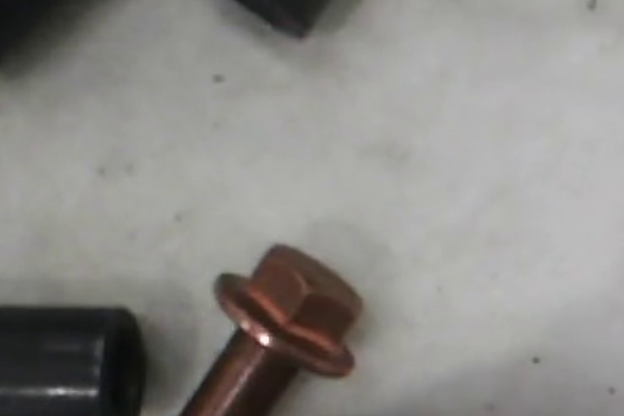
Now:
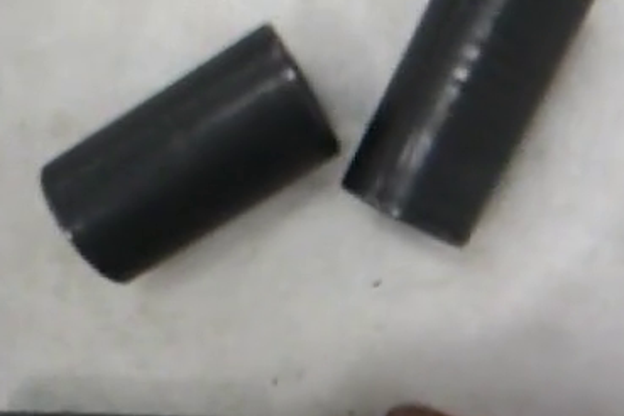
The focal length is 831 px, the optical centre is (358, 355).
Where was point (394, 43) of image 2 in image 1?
out of view
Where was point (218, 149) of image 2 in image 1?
out of view
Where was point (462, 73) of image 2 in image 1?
out of view
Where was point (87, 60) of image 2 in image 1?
out of view
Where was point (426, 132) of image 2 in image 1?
out of view
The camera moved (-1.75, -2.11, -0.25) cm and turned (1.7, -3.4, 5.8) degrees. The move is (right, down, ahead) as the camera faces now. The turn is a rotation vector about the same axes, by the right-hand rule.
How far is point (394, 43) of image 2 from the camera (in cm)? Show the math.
In image 1: out of view, so can't triangulate
Estimated depth: about 10.6 cm
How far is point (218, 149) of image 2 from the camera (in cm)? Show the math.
In image 1: out of view, so can't triangulate
Estimated depth: about 9.8 cm
